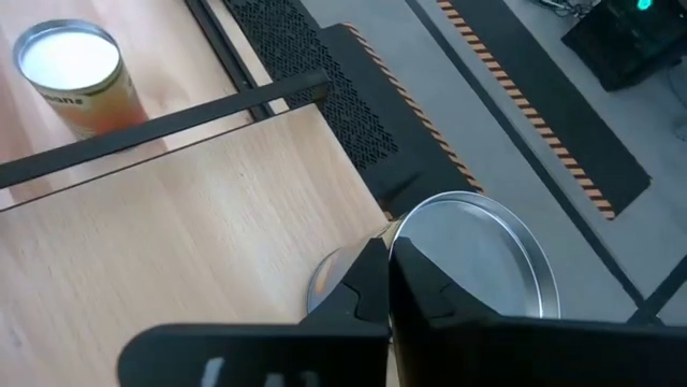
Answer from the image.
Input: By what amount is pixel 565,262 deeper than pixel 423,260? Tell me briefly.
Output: Approximately 4.5 ft.
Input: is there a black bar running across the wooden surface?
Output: Yes, there is
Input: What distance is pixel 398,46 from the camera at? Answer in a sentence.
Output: It's 5.6 ft away.
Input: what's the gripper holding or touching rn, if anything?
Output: A metal can
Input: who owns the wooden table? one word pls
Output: Unknown
